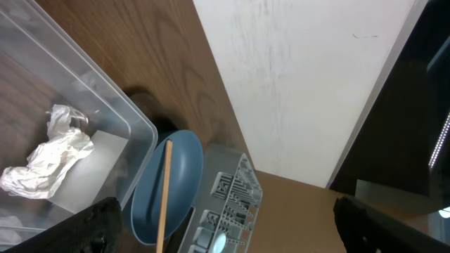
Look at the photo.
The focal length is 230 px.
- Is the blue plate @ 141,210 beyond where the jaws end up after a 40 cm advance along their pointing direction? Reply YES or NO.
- NO
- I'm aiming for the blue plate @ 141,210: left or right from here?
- left
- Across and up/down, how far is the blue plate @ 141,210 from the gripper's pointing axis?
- left: 15.2 cm, then down: 24.2 cm
